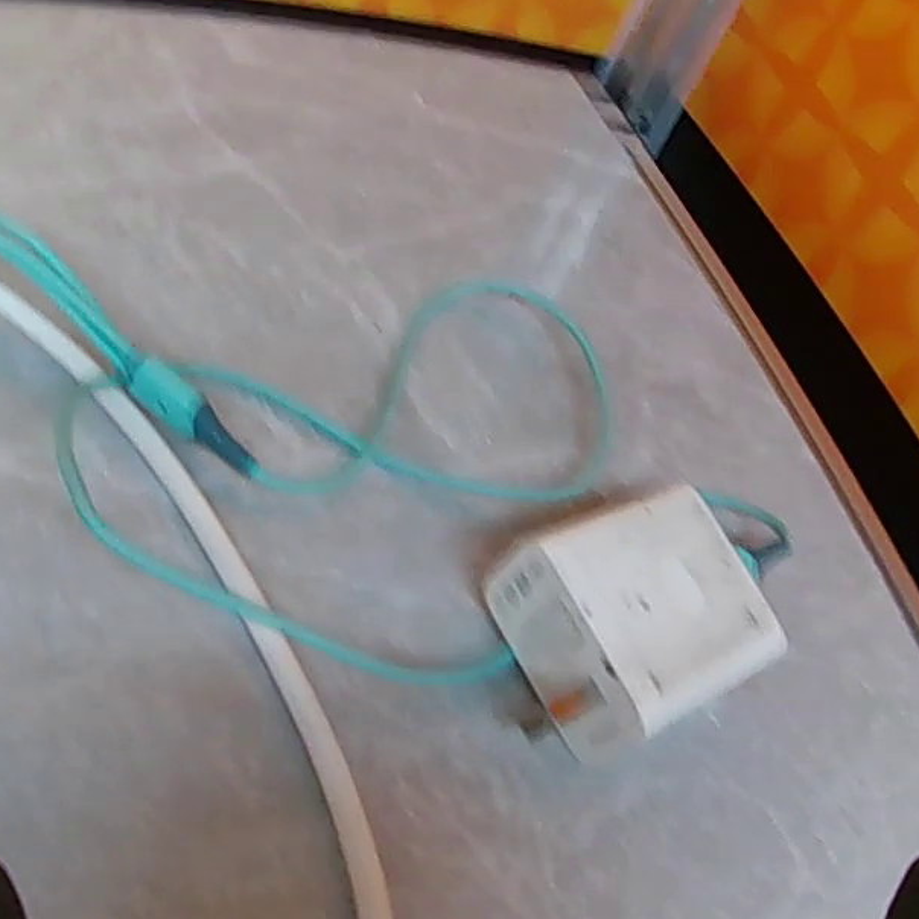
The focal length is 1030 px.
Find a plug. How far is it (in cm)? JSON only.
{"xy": [629, 613], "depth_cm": 22.7}
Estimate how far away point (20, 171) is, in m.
0.314
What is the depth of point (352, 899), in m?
0.195
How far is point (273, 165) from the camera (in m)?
0.360
